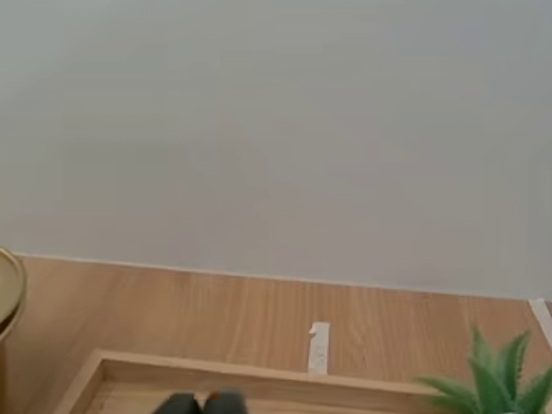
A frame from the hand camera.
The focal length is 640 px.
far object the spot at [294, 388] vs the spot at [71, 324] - the spot at [71, 324]
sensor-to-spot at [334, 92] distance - 0.449 m
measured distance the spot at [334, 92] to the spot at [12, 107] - 0.237 m
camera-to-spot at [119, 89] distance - 0.464 m
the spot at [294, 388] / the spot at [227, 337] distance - 0.104 m
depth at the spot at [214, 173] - 0.479 m
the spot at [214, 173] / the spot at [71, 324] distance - 0.151 m
